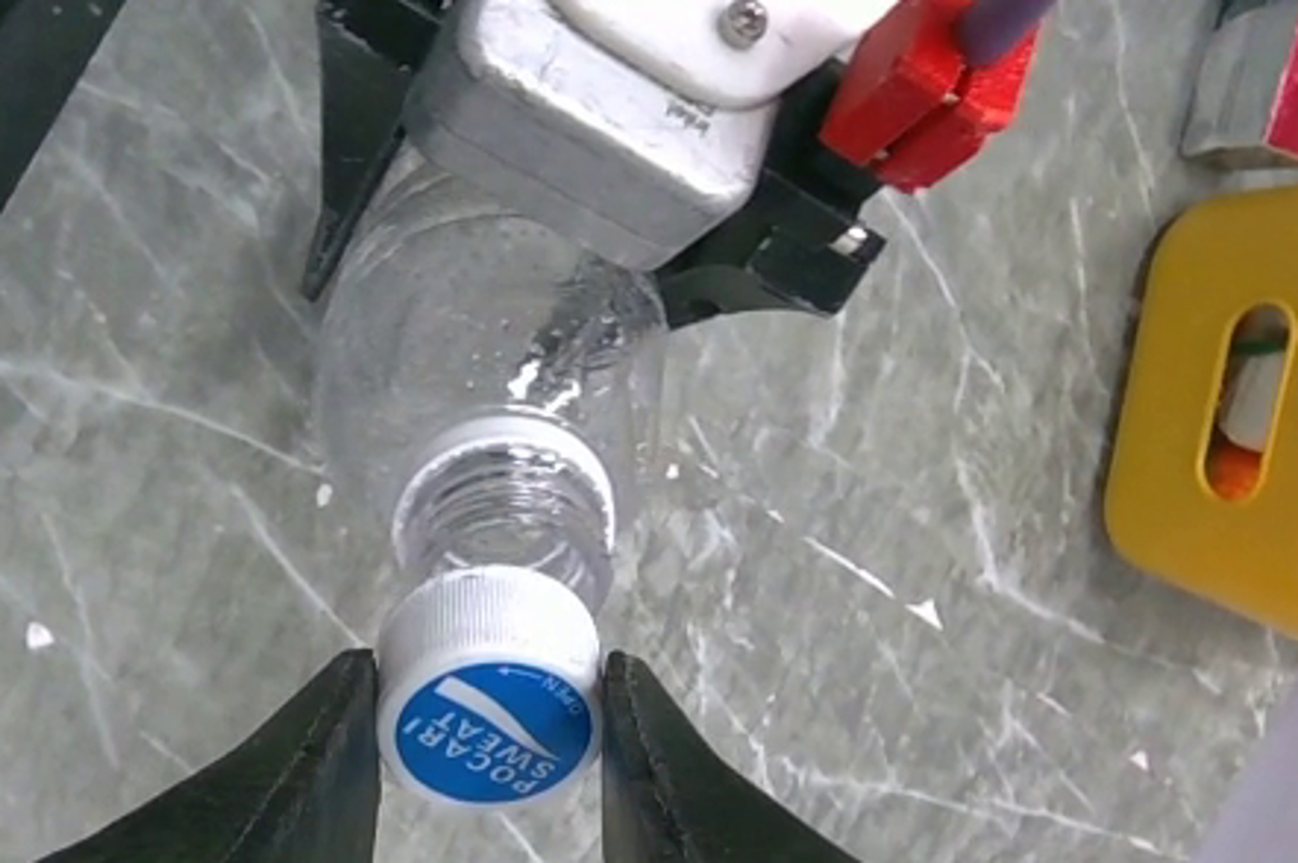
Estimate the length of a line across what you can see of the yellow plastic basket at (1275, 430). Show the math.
True size ≈ 18.6 cm
Endpoints: (1275, 189), (1275, 626)
Size in pixels = 626 - 189 = 437 px
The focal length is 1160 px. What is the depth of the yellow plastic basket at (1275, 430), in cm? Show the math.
Depth = focal length × true size / size in pixels = 1160 × 18.6 / 437 = 49.4 cm
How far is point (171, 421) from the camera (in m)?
0.385
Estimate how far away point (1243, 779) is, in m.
0.676
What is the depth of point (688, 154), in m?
0.138
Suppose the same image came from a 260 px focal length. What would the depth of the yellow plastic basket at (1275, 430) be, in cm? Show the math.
Depth = focal length × true size / size in pixels = 260 × 18.6 / 437 = 11.1 cm
